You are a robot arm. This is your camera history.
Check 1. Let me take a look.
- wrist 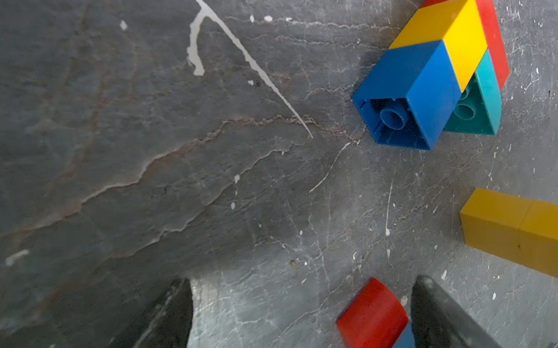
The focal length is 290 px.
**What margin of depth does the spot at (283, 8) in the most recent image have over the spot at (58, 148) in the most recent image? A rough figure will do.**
0.03 metres.

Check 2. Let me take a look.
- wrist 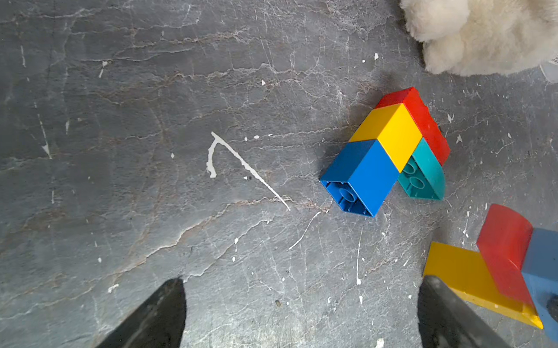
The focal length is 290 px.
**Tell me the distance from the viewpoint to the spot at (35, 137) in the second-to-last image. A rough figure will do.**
0.08 metres.

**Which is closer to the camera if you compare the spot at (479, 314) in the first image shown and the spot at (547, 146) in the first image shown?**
The spot at (479, 314) in the first image shown.

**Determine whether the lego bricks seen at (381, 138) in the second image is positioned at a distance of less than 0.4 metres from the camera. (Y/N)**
Y.

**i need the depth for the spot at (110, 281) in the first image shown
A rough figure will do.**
0.10 metres.

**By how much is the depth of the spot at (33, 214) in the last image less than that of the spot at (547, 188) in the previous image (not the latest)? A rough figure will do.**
0.21 metres.

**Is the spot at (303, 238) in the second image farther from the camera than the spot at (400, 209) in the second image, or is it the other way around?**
The spot at (400, 209) in the second image.

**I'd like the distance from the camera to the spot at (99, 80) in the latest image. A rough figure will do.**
0.15 metres.

